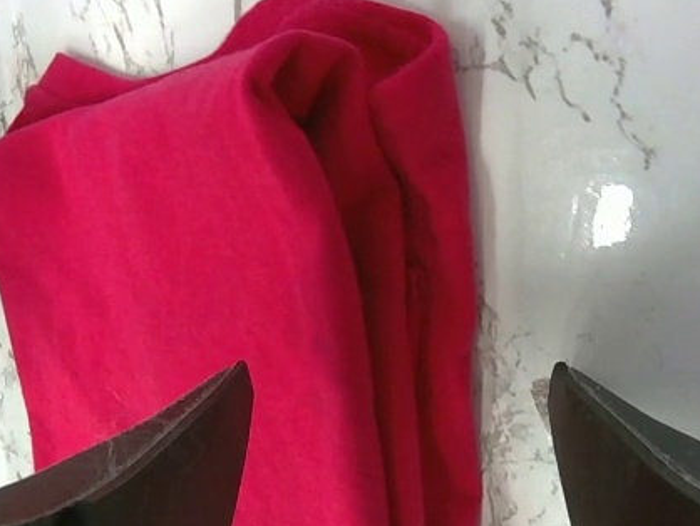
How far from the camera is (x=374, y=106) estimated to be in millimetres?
148

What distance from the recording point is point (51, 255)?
0.873 ft

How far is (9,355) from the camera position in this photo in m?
0.39

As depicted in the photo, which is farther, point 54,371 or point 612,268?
point 54,371

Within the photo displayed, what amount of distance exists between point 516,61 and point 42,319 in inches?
8.74

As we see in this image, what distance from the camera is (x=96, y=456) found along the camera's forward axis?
98 mm

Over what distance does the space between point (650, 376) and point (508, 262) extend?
41 millimetres

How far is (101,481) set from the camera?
8.7 centimetres

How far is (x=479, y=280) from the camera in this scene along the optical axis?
0.527 ft

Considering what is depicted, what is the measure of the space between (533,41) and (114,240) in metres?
0.15

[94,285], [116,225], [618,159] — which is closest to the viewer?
[618,159]

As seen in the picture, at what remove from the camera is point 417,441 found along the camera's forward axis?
163mm

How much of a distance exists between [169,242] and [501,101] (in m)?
0.10

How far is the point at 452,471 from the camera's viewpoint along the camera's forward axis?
17.0cm

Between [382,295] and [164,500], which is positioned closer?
[164,500]

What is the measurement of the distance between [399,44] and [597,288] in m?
0.07

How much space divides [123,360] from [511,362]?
148 millimetres

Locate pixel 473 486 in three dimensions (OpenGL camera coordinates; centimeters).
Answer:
(3.3, -6.0, -17.0)

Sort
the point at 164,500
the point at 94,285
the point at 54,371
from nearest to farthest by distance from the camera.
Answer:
1. the point at 164,500
2. the point at 94,285
3. the point at 54,371

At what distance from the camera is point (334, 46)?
144 mm

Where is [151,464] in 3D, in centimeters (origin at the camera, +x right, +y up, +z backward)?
(-2.8, -2.9, -9.4)

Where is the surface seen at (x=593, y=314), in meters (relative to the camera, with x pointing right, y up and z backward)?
(0.054, -0.011, -0.142)

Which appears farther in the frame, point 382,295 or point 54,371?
point 54,371
